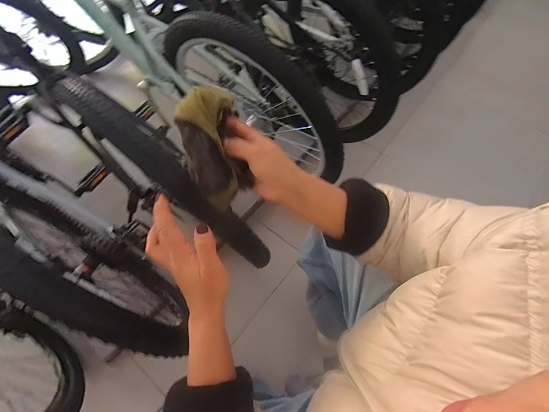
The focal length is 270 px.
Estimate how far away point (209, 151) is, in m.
0.333
